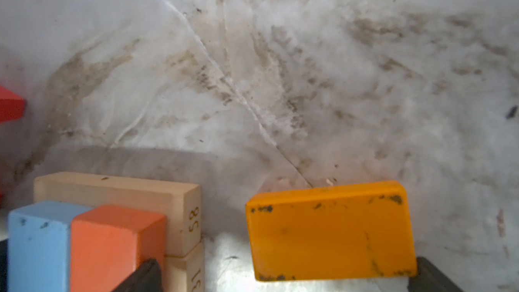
Operator: If this image is rotated 90 degrees clockwise, would the orange block located at (118, 236) end up above or below the gripper?
Robot: above
Operator: Which side edge, right or left, would the light blue block located at (41, 221) leave the frame through if it took the longest horizontal path out?
Robot: right
Operator: From the camera's view, is the claim 'the light blue block located at (41, 221) is not right of the yellow-orange block located at (329, 233)' mistaken?
Robot: no
Operator: If the robot grabbed the yellow-orange block located at (329, 233) when it meant to grab the tan cube located at (182, 273), did it err to the right or left?
Robot: right
Operator: If a tag for the gripper must sit beside it facing away from the tan cube located at (182, 273), should it go on the gripper's left or right side?
Robot: right
Operator: Is the gripper's horizontal pixel coordinate smaller or larger than the orange block located at (118, 236)'s, when x is measured from the left edge of the camera image?
Robot: larger
